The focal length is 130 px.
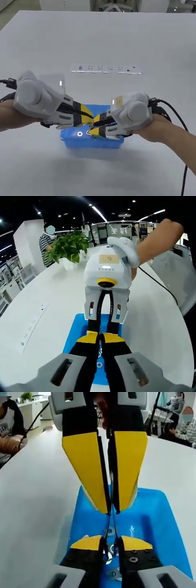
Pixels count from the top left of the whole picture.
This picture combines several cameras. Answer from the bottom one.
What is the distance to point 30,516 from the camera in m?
0.182

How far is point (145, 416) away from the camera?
0.251ft

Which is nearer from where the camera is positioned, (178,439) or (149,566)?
(149,566)

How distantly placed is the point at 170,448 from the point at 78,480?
447mm

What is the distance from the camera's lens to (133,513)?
19.8 centimetres

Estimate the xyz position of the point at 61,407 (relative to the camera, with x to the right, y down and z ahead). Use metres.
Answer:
(-0.026, -0.054, 0.071)

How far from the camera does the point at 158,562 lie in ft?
0.214

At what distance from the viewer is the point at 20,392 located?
264.8 cm

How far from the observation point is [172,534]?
12.9cm

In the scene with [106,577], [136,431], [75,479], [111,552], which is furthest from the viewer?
[75,479]

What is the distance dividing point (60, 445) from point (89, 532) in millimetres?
303

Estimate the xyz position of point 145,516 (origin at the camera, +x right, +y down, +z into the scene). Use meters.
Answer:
(0.076, 0.044, 0.195)

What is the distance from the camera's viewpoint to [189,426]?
1367 millimetres

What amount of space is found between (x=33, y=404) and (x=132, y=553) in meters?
3.418

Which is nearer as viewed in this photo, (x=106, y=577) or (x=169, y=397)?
(x=106, y=577)

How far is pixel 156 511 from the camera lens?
179 millimetres

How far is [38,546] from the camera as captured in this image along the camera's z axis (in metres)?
0.149

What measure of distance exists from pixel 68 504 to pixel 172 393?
1876mm

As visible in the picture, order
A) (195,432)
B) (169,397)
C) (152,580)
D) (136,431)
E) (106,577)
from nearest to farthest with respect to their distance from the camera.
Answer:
(152,580) < (136,431) < (106,577) < (169,397) < (195,432)

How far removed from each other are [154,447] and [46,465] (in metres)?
0.398

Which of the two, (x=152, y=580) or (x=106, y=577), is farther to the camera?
(x=106, y=577)

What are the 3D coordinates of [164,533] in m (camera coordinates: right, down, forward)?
(0.086, 0.059, 0.146)

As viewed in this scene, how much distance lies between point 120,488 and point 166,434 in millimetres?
2204
